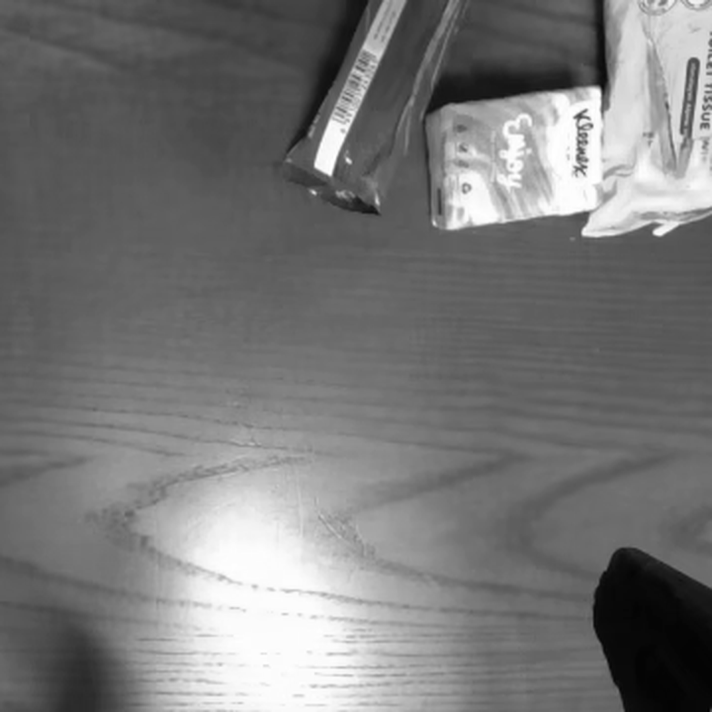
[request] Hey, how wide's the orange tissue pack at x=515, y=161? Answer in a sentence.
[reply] I'd put it at 51 millimeters.
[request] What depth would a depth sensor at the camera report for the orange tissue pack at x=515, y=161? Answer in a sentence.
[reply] The depth is 279 millimeters.
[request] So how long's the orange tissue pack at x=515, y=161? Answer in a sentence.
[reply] My estimate is 75 millimeters.
